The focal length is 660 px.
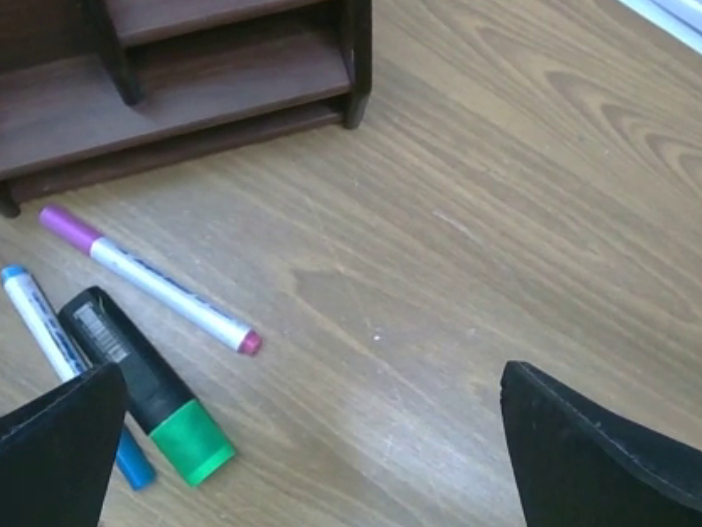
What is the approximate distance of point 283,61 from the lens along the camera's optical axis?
0.998 ft

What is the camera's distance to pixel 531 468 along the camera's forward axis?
126 millimetres

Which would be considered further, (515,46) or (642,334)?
(515,46)

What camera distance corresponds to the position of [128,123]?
0.294m

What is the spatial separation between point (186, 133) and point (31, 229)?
0.297 feet

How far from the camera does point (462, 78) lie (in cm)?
36.6

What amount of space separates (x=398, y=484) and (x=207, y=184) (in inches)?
6.99

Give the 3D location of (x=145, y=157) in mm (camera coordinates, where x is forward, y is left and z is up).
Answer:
(328, 102, 52)

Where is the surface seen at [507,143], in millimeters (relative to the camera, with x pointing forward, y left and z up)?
(361, -84, 64)

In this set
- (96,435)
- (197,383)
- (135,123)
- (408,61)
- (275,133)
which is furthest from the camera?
(408,61)

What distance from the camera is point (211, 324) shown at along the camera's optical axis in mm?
316

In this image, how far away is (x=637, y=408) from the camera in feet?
1.112

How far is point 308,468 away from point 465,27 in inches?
9.88

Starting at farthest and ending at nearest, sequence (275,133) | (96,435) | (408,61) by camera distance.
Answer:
(408,61) > (275,133) > (96,435)

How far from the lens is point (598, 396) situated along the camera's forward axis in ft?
1.109

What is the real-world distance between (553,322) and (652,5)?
0.205 m

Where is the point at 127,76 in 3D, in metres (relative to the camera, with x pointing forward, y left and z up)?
(0.273, 0.092, 0.077)

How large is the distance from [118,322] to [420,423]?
6.06 inches

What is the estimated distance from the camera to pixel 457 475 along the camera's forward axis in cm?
32.2

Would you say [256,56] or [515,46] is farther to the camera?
[515,46]

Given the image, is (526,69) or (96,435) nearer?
(96,435)

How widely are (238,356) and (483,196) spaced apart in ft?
0.501

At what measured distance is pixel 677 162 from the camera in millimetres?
370
